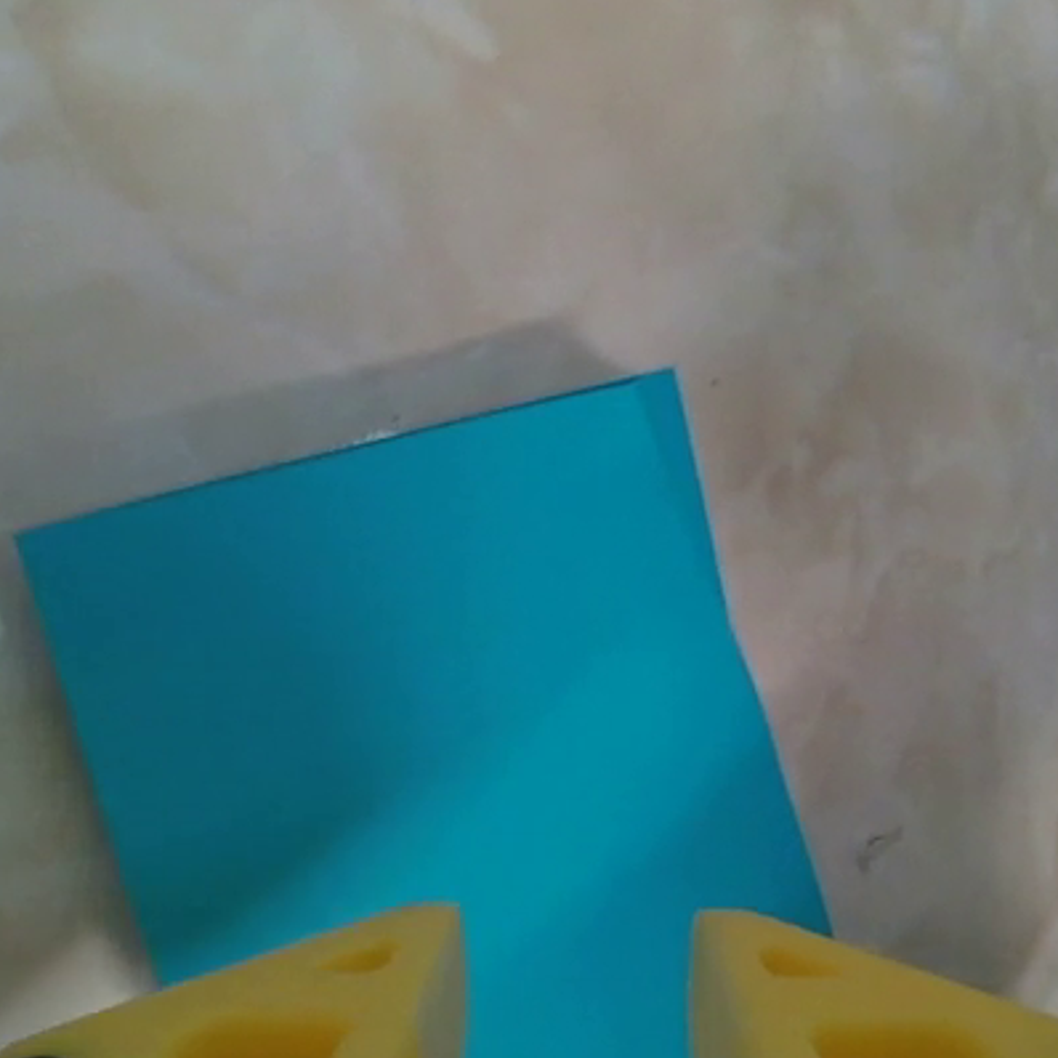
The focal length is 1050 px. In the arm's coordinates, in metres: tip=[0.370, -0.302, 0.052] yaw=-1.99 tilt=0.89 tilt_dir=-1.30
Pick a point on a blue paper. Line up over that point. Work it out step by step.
Blue paper: pixel (418, 665)
Where the gripper would land: (373, 890)
Gap right in the image ≈ 0.005 m
Gap up in the image ≈ 0.025 m
Image right, in the arm's axes = (cos(yaw), sin(yaw)) = (cos(-1.99), sin(-1.99)) = (-0.407, -0.913)
Image up, in the arm's axes = (-sin(yaw), cos(yaw)) = (0.913, -0.407)
Move = gap right · image right + gap up · image up = 0.005 · (-0.407, -0.913) + 0.025 · (0.913, -0.407) = (0.021, -0.015) m
Goal = tip + move = (0.370, -0.302) + (0.021, -0.015) = (0.391, -0.317) m
Distance to move = √(0.021² + (-0.015)²) = 0.026 m
Already lined up (within 0.02 m)? 0.026 ≥ 0.02, so no
